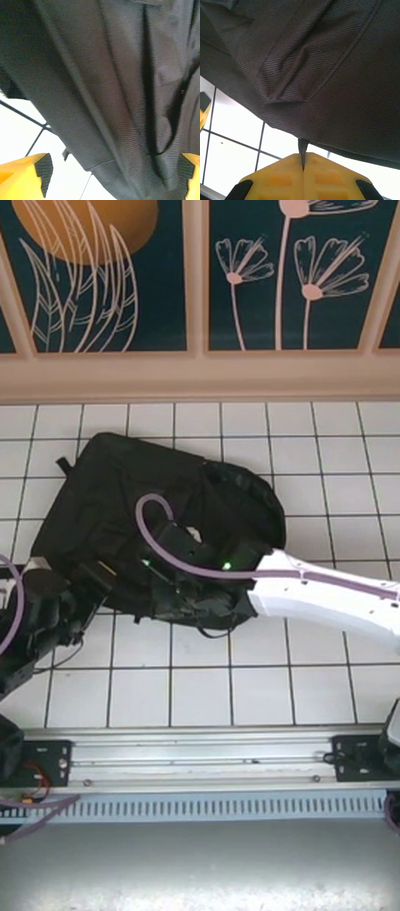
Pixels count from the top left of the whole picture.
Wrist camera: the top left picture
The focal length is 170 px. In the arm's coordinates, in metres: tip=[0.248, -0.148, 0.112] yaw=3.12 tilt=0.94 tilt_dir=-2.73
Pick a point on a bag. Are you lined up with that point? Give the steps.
Bag: pixel (117, 83)
Where the gripper would land, going straight down: (31, 129)
Offset right in the image ≈ 0.003 m
Offset up in the image ≈ 0.044 m
Image right, in the arm's axes = (cos(yaw), sin(yaw)) = (cos(3.12), sin(3.12)) = (-1.000, 0.022)
Image up, in the arm's axes = (-sin(yaw), cos(yaw)) = (-0.022, -1.000)
Move = offset right × image right + offset up × image up = 0.003 × (-1.000, 0.022) + 0.044 × (-0.022, -1.000) = (-0.004, -0.044) m
New position = tip + move = (0.248, -0.148) + (-0.004, -0.044) = (0.244, -0.192) m
Length of the move = √((-0.004)² + (-0.044)²) = 0.044 m
Lined up (within 0.02 m)? 0.044 ≥ 0.02, so no
